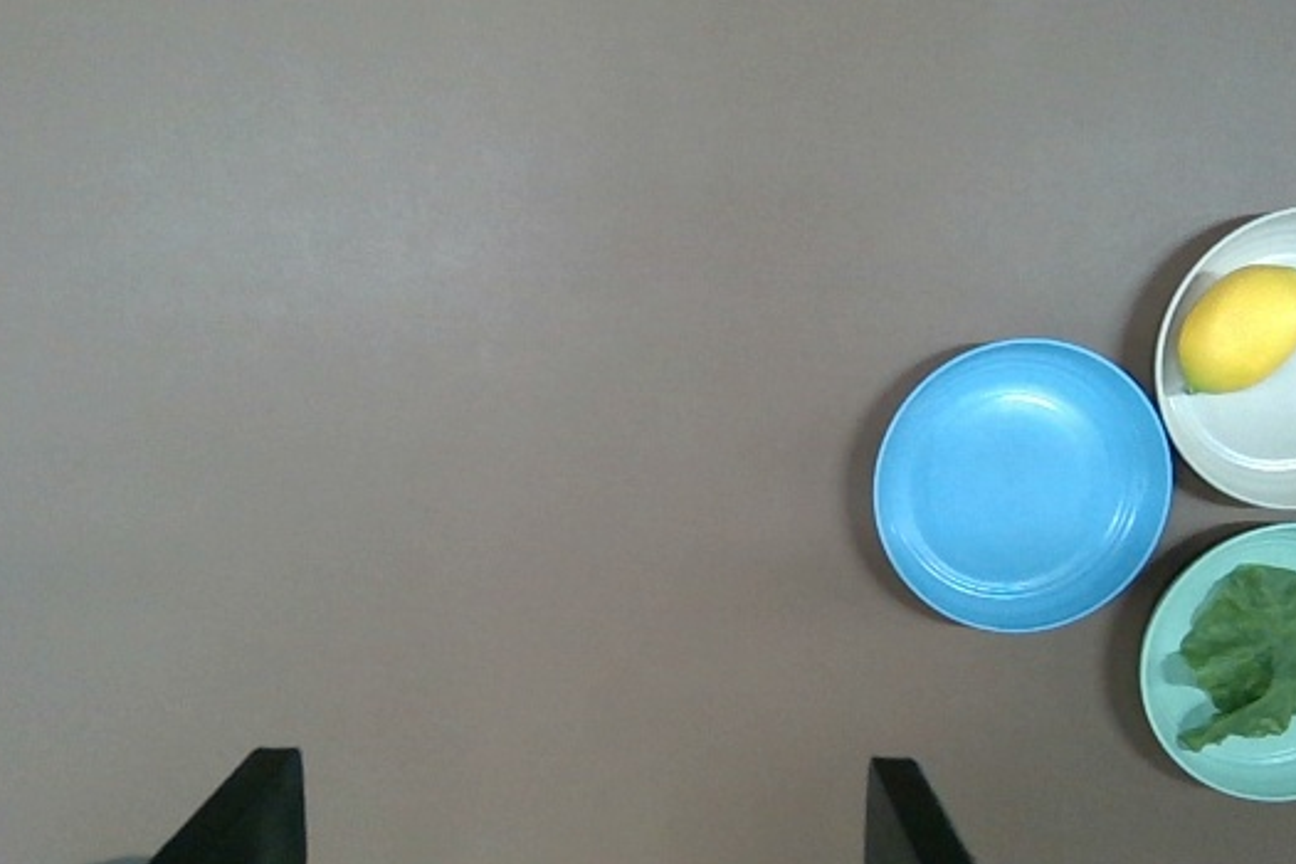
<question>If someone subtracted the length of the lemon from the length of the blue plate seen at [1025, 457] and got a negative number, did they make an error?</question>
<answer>Yes</answer>
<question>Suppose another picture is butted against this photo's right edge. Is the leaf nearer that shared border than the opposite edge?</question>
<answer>Yes</answer>
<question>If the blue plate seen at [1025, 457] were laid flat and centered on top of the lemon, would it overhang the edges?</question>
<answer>Yes</answer>
